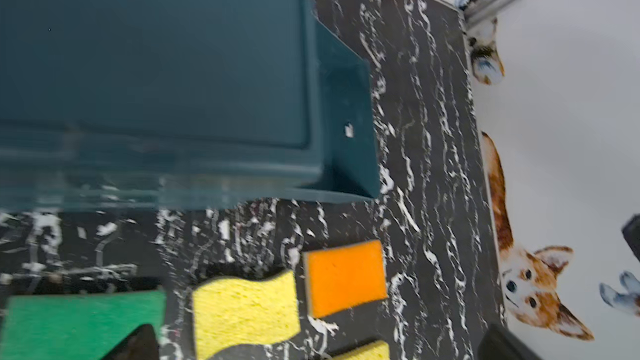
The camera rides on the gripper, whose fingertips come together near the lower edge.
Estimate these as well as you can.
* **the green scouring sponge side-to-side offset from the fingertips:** left: 212 mm
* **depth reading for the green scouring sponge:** 269 mm
